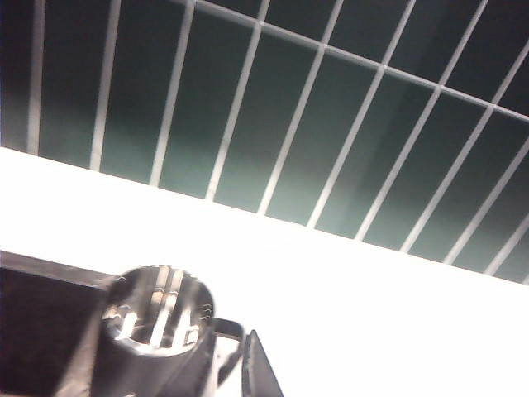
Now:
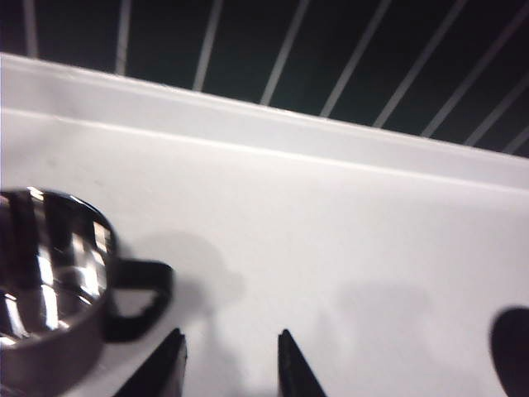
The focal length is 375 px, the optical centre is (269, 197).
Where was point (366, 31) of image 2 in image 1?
[388, 180]
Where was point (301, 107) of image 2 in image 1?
[340, 232]
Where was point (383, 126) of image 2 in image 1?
[409, 252]
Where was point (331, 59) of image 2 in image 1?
[363, 198]
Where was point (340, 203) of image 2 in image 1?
[374, 314]
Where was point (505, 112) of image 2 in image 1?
[516, 246]
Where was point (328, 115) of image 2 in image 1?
[362, 240]
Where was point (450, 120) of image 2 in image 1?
[468, 251]
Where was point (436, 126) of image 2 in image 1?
[455, 255]
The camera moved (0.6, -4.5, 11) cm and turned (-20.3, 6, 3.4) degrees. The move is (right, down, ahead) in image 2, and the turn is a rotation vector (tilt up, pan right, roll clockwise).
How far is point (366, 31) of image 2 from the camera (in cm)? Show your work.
Same point in image 1: (388, 180)
Lens distortion: small
Without the rotation = (388, 180) rotated by (20.3, -6, -3.4) degrees = (349, 35)
Disparity in x = 349 - 366 = -17 px
Pixels from centre = 349 - 269 = 80 px
Depth = (focal length * move right - pixels from centre * move ahead) / disparity = (375 * 0.6 - 80 * 11) / (-17) = (225 - 880) / (-17) = -655 / (-17) = 38.5 cm
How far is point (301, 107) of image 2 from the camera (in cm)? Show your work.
Same point in image 1: (340, 232)
Lens distortion: small
Without the rotation = (340, 232) rotated by (20.3, -6, -3.4) degrees = (299, 94)
Disparity in y = 94 - 107 = -13 px
Pixels from centre = 94 - 197 = -103 px
Depth = (focal length * move down - pixels from centre * move ahead) / disparity = (375 * (-4.5) - (-103) * 11) / (-13) = (-1687.5 - (-1133)) / (-13) = -554.5 / (-13) = 42.7 cm
